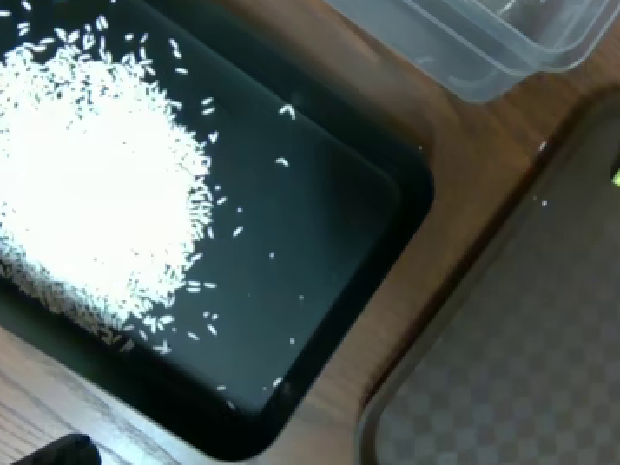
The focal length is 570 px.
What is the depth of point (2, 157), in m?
0.30
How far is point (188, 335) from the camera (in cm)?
31.1
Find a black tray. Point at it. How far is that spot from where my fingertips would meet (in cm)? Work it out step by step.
Where the fingertips would meet: at (358, 462), depth ~ 9.5 cm
Black tray: at (330, 210), depth ~ 32.5 cm
Ahead = object depth - fingertip depth = 32.5 - 9.5 = 23.0 cm
Right of the fingertips ~ -1.8 cm
Down from the fingertips ~ -6.4 cm
Total distance = sqrt(ahead**2 + right**2 + down**2) = sqrt(23.0**2 + (-1.8)**2 + (-6.4)**2) = 23.9 cm
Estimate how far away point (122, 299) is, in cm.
30.7
